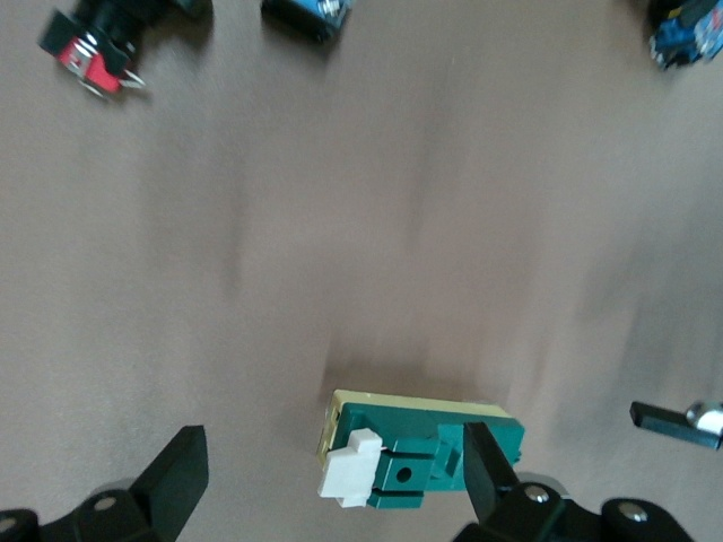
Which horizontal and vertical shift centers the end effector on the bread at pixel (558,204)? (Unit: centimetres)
not visible
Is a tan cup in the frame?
no
